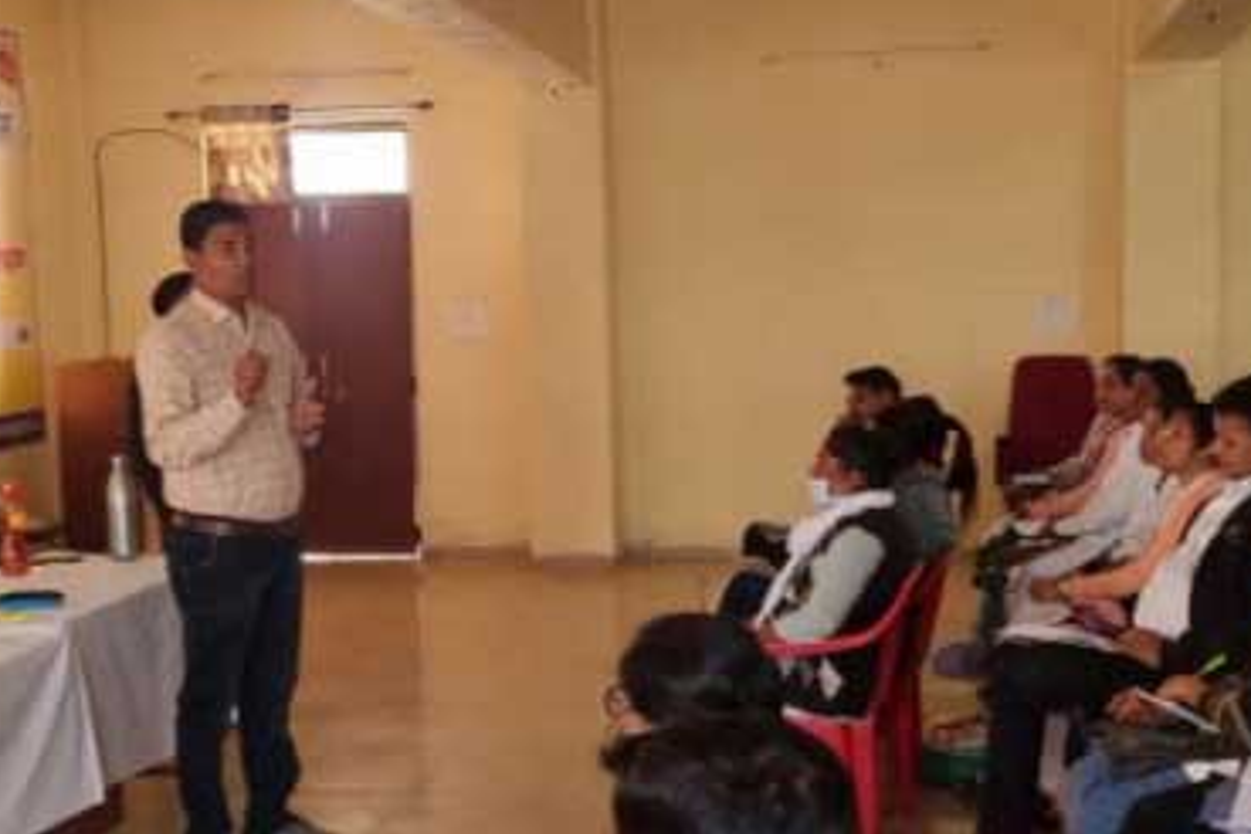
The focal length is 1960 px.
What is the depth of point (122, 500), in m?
4.76
